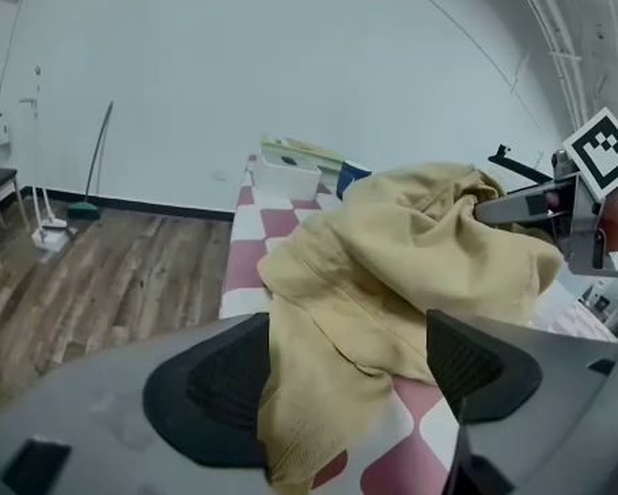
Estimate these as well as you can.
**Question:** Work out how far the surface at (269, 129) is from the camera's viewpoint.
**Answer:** I'd say 121.6 centimeters.

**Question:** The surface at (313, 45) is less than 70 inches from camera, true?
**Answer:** yep

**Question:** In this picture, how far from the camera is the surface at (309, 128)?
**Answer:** The depth is 125.7 centimeters.

